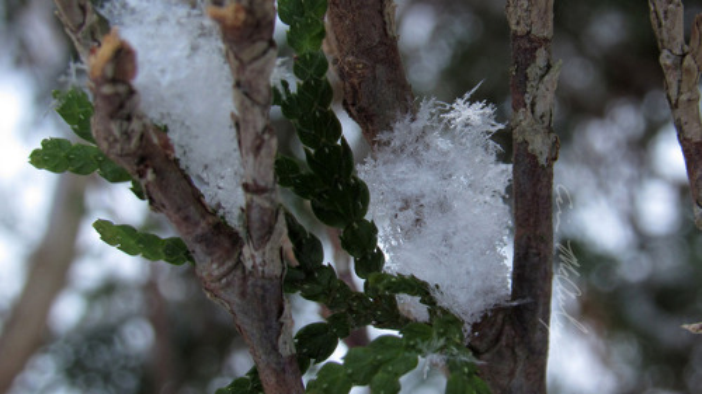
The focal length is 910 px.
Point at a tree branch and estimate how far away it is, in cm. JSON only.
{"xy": [197, 222], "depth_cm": 11.8}
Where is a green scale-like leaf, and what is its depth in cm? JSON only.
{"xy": [143, 243], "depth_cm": 14.1}
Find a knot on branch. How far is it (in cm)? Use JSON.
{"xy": [113, 59], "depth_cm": 10.3}
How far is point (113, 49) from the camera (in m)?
0.103
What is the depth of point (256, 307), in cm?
12.2
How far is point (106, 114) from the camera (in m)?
0.106
